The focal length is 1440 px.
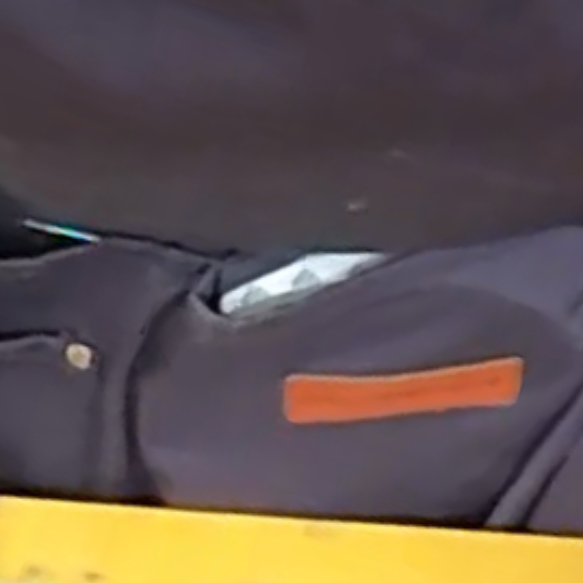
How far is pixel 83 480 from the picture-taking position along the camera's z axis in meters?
0.468

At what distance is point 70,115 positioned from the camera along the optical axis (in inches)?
11.68

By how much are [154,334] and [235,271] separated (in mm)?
31

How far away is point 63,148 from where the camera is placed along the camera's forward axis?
12.52 inches

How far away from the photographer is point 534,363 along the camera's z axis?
0.422 m

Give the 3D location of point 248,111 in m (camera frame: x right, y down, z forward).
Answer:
(-0.008, -0.035, 0.284)

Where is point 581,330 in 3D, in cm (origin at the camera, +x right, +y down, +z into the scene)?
(8.6, 1.2, 42.0)

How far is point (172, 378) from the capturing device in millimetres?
421

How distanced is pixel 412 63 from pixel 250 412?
191 millimetres

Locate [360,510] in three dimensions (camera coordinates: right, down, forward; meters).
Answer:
(0.022, 0.070, 0.459)

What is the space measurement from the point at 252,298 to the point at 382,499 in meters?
0.092

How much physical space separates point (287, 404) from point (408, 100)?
17.1 centimetres

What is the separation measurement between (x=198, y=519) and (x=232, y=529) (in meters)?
0.011

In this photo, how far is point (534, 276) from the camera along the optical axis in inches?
15.77

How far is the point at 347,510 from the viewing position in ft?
1.507

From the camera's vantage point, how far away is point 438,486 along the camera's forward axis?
0.453 metres

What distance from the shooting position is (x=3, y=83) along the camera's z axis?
286 mm

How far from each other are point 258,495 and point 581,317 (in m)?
0.118
